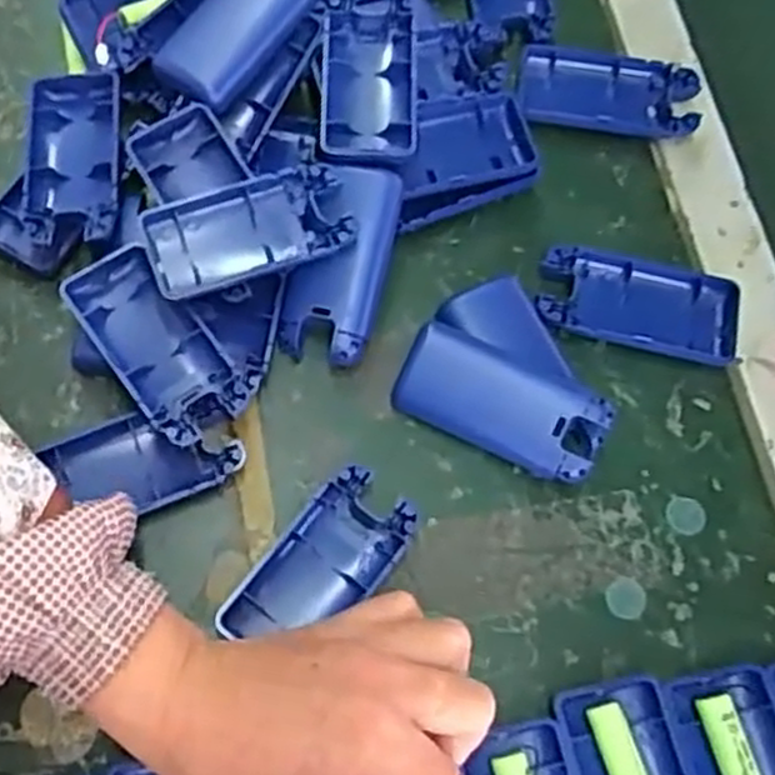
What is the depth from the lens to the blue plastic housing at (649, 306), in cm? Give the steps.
Edges: (542, 274), (738, 321)
Physical size across the view ≈ 9.6 cm
Size in pixels = sqrt((738 - 542)^2 + (321 - 274)^2) = 202 px
Focal length ≈ 900 px
Distance from the camera = focal length * physical size / size in pixels = 900 * 9.6 / 202 = 42.8 cm
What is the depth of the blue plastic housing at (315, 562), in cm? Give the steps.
Edges: (371, 472), (226, 638)
Physical size across the view ≈ 9.4 cm
Size in pixels = sqrt((371 - 226)^2 + (638 - 472)^2) = 220 px
Distance from the camera = focal length * physical size / size in pixels = 900 * 9.4 / 220 = 38.5 cm
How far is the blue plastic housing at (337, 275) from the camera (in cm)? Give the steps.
Edges: (381, 168), (332, 365)
Physical size across the view ≈ 9.3 cm
Size in pixels = sqrt((381 - 332)^2 + (365 - 168)^2) = 203 px
Distance from the camera = focal length * physical size / size in pixels = 900 * 9.3 / 203 = 41.2 cm
